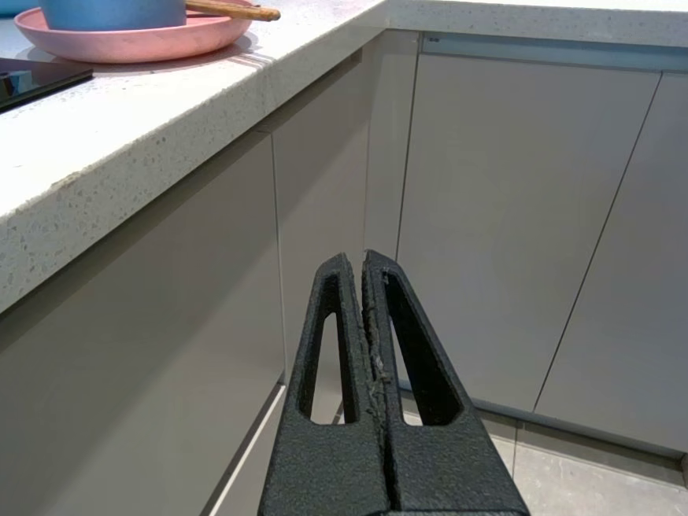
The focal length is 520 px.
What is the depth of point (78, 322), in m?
0.299
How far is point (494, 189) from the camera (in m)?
0.805
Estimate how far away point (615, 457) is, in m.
1.019
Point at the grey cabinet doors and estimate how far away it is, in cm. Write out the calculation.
Position in the image: (513, 237)
Edge pixels: (401, 221), (597, 242)
Apparent size = √((597 − 401)² + (242 − 221)²) = 197 px
True size ≈ 30.7 cm
Distance = focal length × true size ÷ apparent size = 520 × 30.7 ÷ 197 = 81.0 cm
